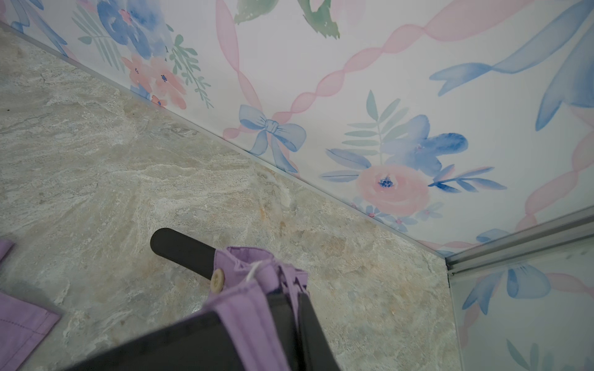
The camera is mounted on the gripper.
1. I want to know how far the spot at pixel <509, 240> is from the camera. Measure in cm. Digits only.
40.0
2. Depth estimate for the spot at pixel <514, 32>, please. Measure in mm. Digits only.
233
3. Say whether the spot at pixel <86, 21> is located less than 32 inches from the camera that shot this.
Yep.
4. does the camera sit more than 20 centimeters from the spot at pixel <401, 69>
Yep.
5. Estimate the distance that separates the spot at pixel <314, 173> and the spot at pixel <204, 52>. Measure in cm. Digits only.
30.5
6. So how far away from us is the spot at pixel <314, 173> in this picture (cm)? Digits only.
47.5
